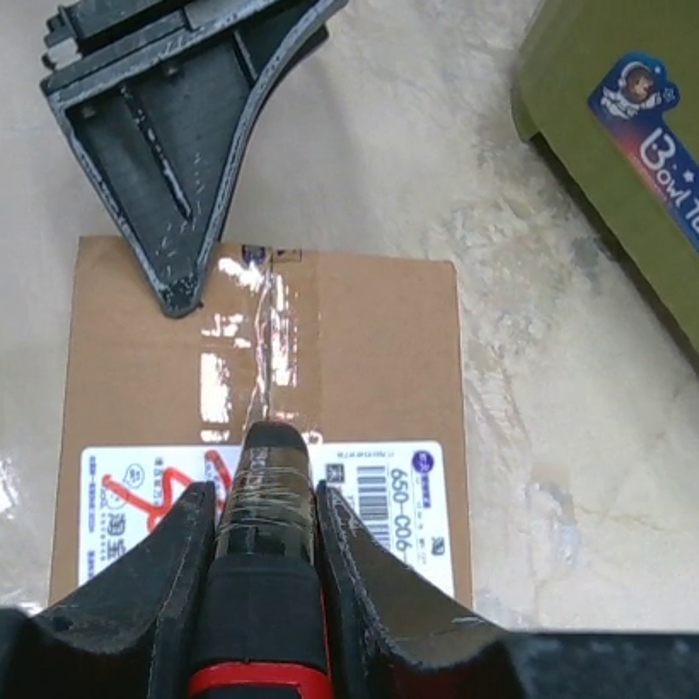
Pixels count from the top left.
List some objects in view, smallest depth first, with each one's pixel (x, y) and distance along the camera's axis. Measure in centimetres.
black plastic bracket: [159, 103]; 21.4 cm
brown cardboard box: [333, 346]; 24.6 cm

